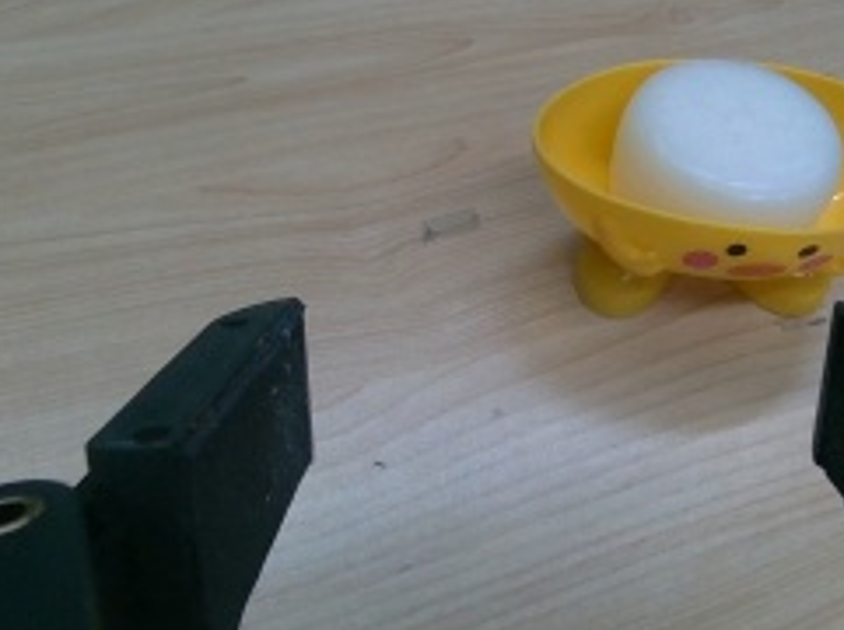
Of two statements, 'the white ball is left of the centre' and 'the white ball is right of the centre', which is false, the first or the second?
the first
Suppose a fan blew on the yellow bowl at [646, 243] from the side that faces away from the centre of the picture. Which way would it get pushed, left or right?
left
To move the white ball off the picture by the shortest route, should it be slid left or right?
right
